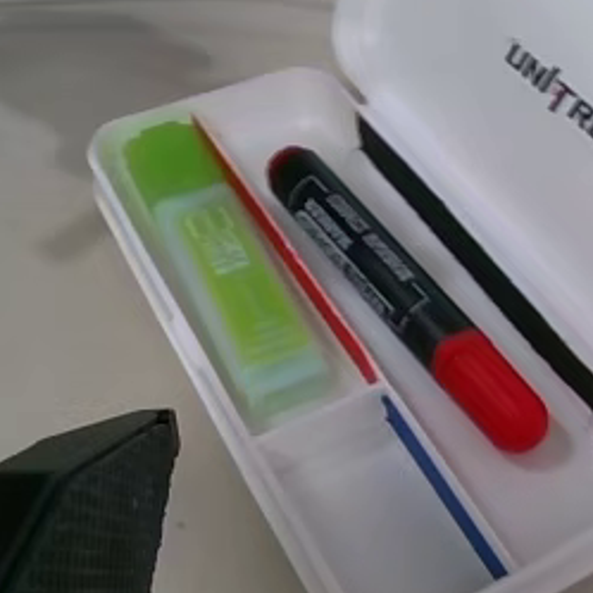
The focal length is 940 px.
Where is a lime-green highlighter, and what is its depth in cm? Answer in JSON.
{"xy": [275, 365], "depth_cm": 23.8}
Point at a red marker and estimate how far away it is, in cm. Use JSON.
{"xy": [465, 360], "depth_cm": 23.4}
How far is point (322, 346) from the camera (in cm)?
25.0
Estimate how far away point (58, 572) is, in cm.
7.1
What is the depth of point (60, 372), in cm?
24.9
